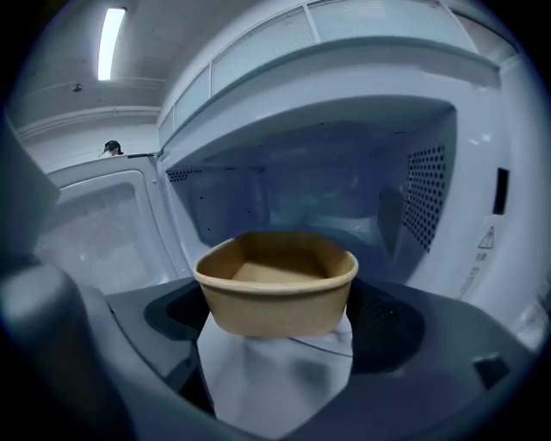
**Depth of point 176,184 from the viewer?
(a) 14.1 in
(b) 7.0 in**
(b)

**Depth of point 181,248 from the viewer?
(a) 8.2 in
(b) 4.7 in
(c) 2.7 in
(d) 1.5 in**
(a)

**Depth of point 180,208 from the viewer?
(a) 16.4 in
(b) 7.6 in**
(b)

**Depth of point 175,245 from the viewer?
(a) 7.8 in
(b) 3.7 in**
(a)

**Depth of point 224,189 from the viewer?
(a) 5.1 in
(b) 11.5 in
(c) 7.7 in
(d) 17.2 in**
(b)

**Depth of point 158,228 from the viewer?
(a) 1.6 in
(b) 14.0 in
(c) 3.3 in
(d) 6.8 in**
(d)

